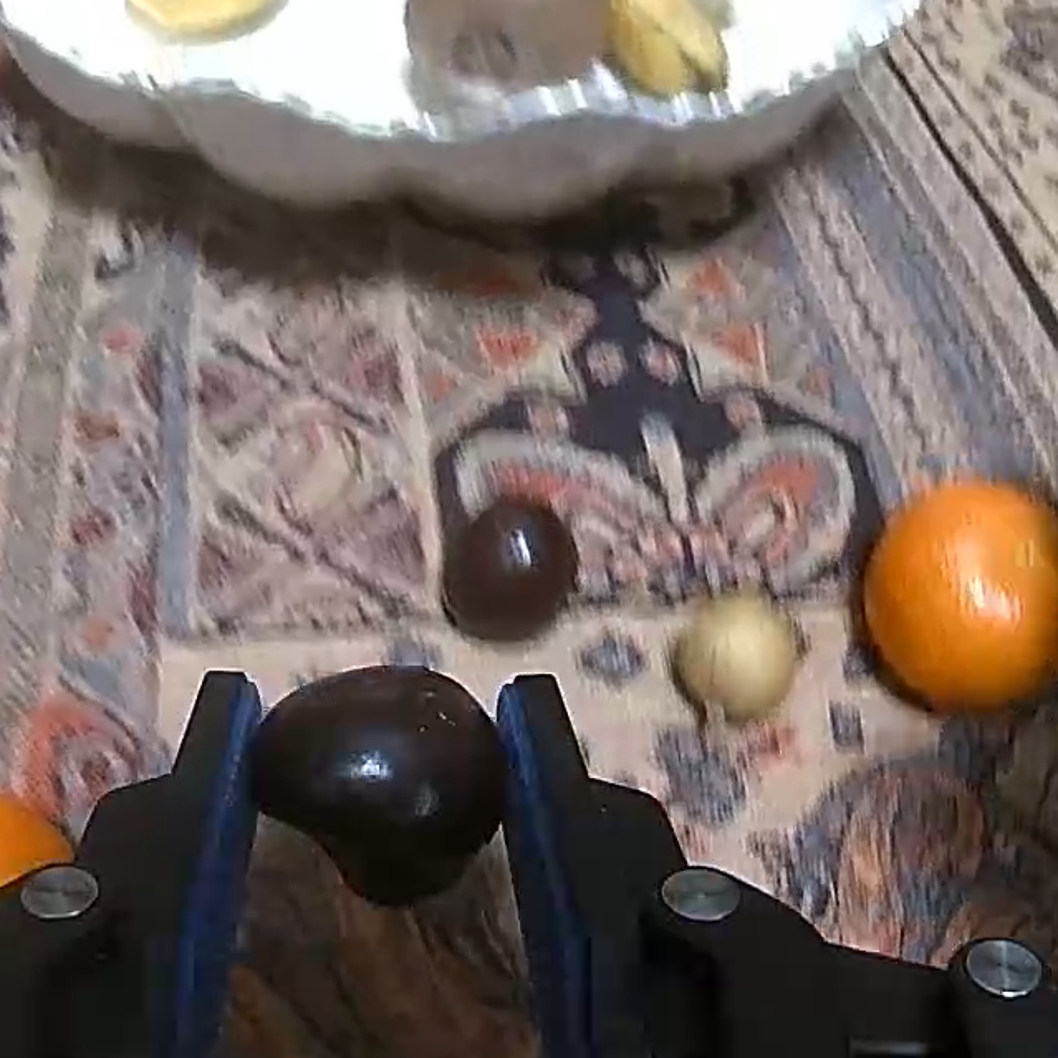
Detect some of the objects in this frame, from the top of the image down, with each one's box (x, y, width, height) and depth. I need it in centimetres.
small dark brown fruit: [442, 498, 136, 146]; 18.1 cm
small yellow oval fruit: [671, 593, 132, 131]; 17.2 cm
small dark brown fruit: [248, 666, 259, 241]; 10.2 cm

